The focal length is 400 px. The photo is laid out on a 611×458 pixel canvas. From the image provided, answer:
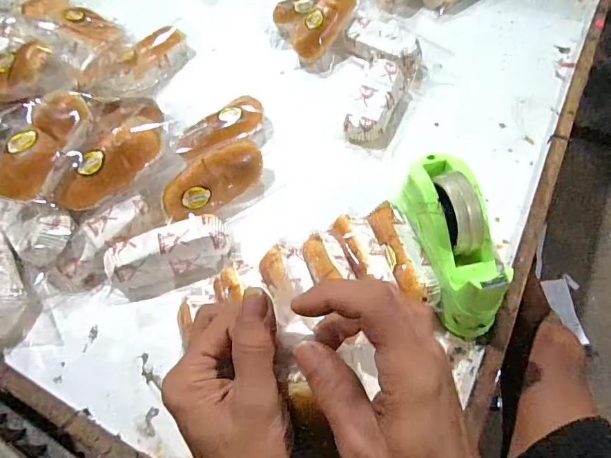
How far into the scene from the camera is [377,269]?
1.443 ft

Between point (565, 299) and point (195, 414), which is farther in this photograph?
point (565, 299)

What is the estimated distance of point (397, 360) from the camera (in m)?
0.18

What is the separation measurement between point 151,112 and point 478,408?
53.7 centimetres

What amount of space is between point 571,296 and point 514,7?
576mm

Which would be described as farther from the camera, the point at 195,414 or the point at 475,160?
the point at 475,160

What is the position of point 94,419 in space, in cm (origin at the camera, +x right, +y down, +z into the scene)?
(-22.7, 20.7, 45.1)

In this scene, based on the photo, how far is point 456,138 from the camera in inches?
23.89

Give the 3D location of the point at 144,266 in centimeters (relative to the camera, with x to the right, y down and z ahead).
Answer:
(-18.9, 4.5, 48.7)

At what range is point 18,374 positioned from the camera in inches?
18.73

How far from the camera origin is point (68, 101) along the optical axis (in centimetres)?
52.1

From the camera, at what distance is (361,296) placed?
0.18 metres

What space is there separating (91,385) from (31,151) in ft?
0.94

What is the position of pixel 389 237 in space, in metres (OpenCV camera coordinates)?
(0.101, 0.010, 0.471)

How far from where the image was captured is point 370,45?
0.66m

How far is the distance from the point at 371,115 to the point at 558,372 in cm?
42.1

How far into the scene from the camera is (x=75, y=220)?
51.8 cm

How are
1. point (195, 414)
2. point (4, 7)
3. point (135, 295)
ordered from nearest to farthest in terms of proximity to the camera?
point (195, 414) < point (135, 295) < point (4, 7)

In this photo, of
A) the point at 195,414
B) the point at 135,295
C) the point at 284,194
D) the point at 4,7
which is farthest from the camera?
the point at 4,7

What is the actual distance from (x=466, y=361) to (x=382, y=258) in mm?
153

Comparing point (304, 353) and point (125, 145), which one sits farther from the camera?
point (125, 145)

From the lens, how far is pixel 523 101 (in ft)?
2.08

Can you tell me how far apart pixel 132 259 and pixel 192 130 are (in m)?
0.20
